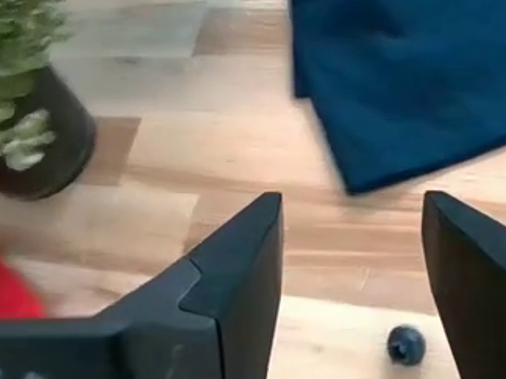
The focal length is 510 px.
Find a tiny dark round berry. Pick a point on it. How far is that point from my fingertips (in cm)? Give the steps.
Where the fingertips would meet: pixel (360, 211), depth ≈ 10.9 cm
Tiny dark round berry: pixel (406, 343), depth ≈ 19.6 cm
Forward = object depth - fingertip depth = 19.6 - 10.9 = 8.7 cm
Right of the fingertips ≈ 2.6 cm
Down from the fingertips ≈ 6.6 cm
Straight-line distance = √(forward² + right² + down²) = √(8.7² + 2.6² + 6.6²) = 11.2 cm
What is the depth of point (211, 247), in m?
0.08
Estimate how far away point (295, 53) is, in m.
0.28
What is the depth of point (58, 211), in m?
0.28
